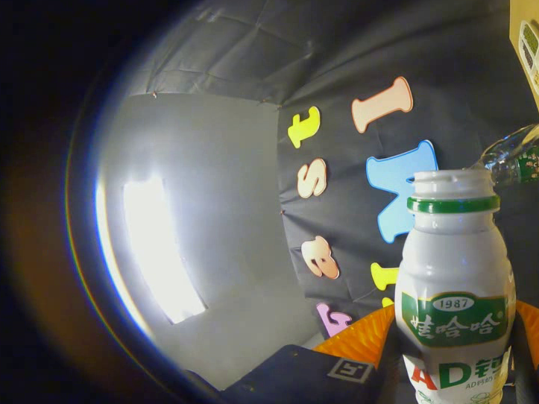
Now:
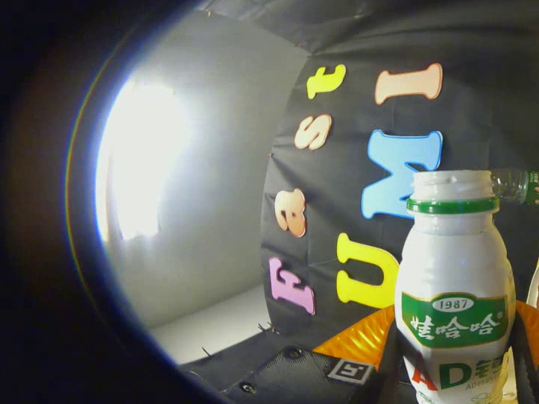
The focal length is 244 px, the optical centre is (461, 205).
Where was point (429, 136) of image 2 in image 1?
[419, 148]
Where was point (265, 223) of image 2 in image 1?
[301, 276]
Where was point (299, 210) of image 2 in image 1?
[326, 254]
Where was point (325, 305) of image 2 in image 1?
hidden
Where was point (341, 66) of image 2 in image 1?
[313, 108]
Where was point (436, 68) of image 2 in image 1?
[401, 81]
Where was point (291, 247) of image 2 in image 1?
[332, 289]
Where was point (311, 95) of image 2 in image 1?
[296, 144]
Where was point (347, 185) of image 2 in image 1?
[362, 218]
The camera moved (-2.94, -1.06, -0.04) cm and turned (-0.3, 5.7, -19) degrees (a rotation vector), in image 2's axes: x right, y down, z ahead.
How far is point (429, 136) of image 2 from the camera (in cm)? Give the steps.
In image 1: (419, 148)
Lens distortion: too large to triangulate
Depth by eye ≈ 81.5 cm
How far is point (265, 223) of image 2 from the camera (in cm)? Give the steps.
In image 1: (301, 276)
Lens distortion: too large to triangulate
Depth by eye ≈ 93.0 cm
